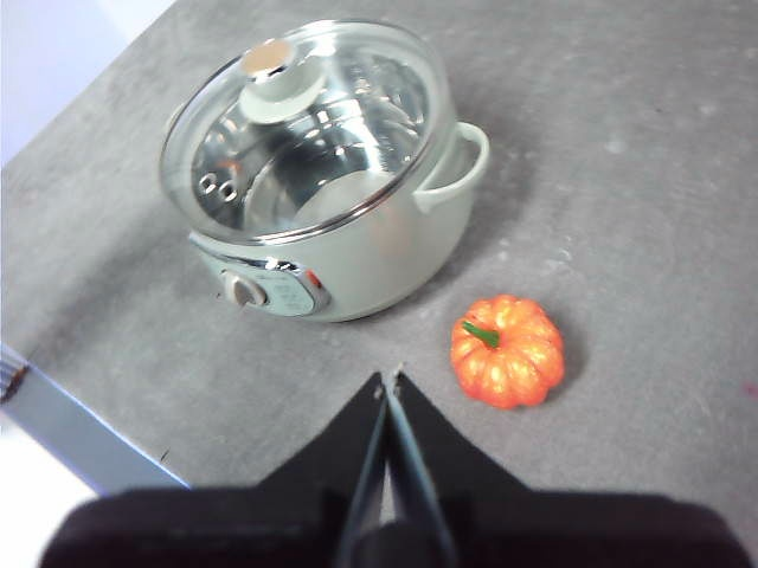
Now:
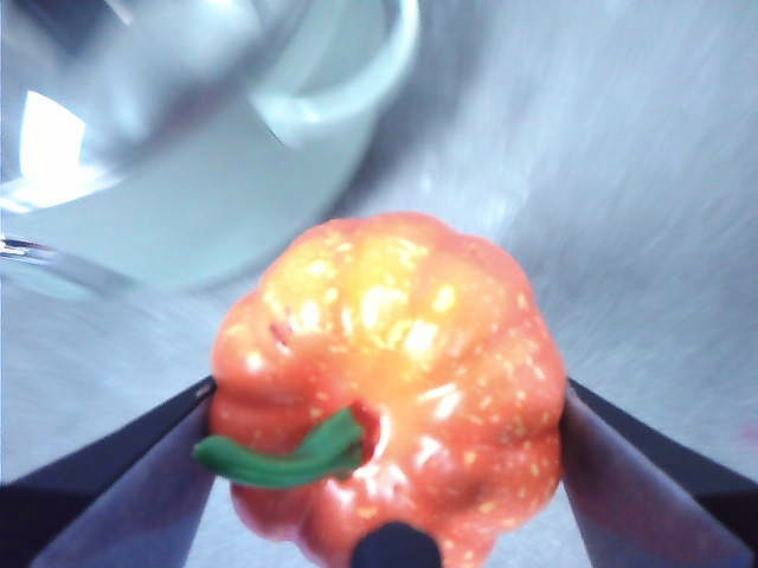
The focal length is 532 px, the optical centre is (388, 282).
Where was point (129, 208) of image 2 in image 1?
[349, 244]
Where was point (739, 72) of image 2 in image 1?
[702, 173]
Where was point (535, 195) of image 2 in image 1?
[576, 256]
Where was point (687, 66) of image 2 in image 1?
[666, 174]
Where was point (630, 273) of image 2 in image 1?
[646, 296]
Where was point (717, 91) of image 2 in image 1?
[689, 186]
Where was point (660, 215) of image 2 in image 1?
[661, 260]
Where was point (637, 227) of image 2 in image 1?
[647, 268]
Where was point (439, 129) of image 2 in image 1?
[509, 225]
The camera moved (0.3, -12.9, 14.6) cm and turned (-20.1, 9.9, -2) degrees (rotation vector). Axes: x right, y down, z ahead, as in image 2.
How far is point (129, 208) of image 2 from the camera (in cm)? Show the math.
In image 1: (349, 244)
Lens distortion: small
With the camera's turn undone = (349, 244) rotated by (20.1, -9.9, 2) degrees = (250, 35)
Parallax in y = 35 - 208 = -173 px
Pixels from centre = 35 - 282 = -247 px
Depth = (focal length * move down - pixels from centre * move ahead) / parallax = (532 * (-12.9) - (-247) * 14.6) / (-173) = (-6862.8 - (-3606.2)) / (-173) = -3256.6 / (-173) = 18.8 cm
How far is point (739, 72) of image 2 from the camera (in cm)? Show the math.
In image 1: (702, 173)
Lens distortion: small
With the camera's turn undone = (702, 173) rotated by (20.1, -9.9, 2) degrees = (628, -15)
Parallax in x = 628 - 739 = -111 px
Pixels from centre = 628 - 388 = 240 px
Depth = (focal length * move right - pixels from centre * move ahead) / parallax = (532 * 0.3 - 240 * 14.6) / (-111) = (159.6 - 3504) / (-111) = -3344.4 / (-111) = 30.1 cm
